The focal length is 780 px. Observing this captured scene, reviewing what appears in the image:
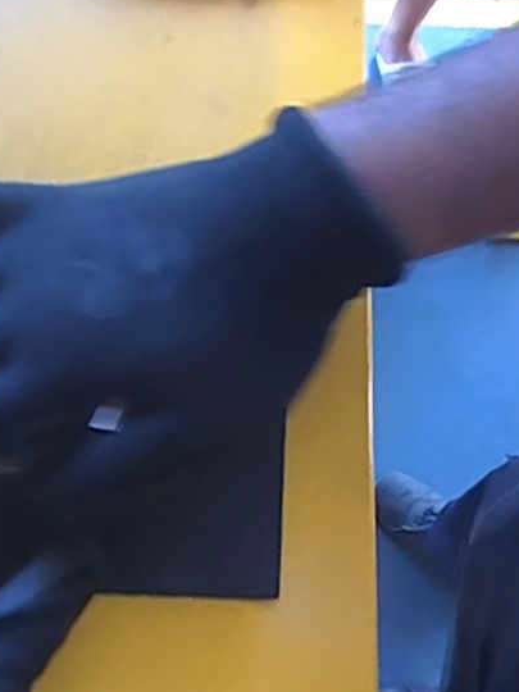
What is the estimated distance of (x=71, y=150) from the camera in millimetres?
310

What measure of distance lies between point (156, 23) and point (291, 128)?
0.124m

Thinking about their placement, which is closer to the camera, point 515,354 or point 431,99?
point 431,99

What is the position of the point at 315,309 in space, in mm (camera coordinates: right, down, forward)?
(18, -11, 241)

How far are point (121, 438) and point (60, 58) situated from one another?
0.181 meters

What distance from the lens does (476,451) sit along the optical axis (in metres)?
1.420

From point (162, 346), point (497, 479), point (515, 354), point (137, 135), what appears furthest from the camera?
point (515, 354)

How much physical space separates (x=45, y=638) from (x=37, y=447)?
0.187 feet

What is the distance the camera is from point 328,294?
0.789 ft

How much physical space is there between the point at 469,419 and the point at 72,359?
4.207ft

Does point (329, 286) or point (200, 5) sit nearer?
point (329, 286)

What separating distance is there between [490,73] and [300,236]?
81 mm

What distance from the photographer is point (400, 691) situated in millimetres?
1256

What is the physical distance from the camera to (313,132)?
0.237 m

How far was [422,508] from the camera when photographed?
135.2 centimetres

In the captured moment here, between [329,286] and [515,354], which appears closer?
[329,286]

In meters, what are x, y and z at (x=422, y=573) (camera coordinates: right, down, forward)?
(0.274, 0.381, 1.302)

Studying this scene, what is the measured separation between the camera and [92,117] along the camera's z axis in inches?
12.47

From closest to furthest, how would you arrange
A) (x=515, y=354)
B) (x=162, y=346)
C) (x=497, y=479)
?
(x=162, y=346)
(x=497, y=479)
(x=515, y=354)

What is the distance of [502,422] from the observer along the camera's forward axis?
4.740ft

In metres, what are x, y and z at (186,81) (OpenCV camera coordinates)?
(-0.030, -0.109, 0.321)

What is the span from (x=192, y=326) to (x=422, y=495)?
3.968 ft

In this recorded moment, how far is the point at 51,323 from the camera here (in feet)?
0.781
